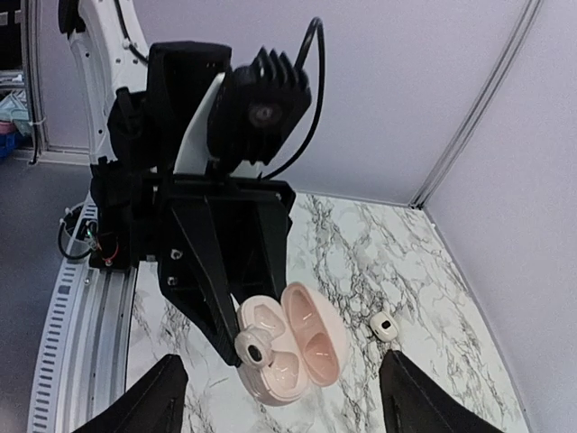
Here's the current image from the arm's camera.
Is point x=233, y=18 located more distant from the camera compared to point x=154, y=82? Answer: yep
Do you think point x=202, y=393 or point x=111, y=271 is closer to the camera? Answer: point x=202, y=393
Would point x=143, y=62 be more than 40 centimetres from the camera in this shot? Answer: nope
